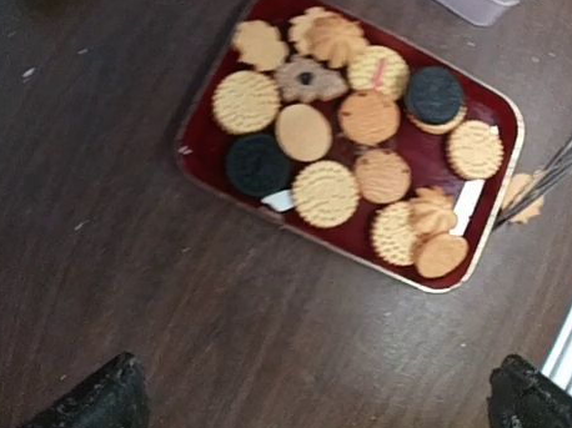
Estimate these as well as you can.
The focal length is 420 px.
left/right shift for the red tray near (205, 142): 8.4cm left.
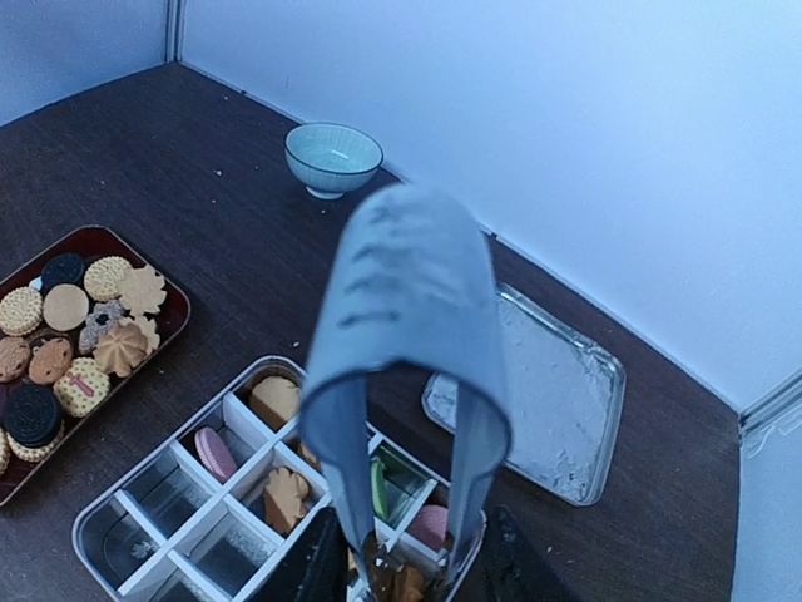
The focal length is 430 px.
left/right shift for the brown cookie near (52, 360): 26.8cm left.
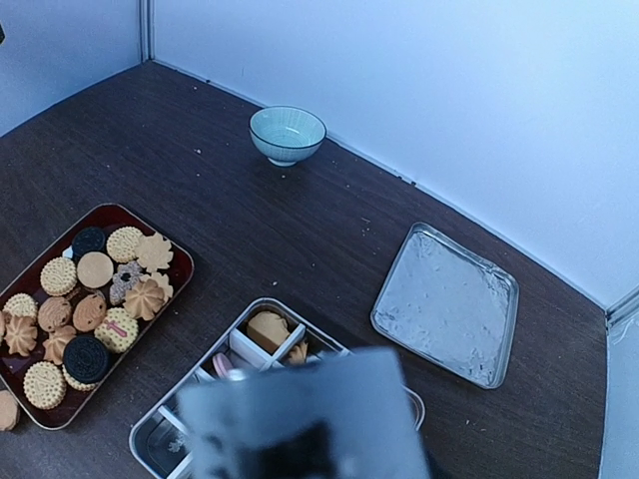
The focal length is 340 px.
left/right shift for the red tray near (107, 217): 27.1cm left.
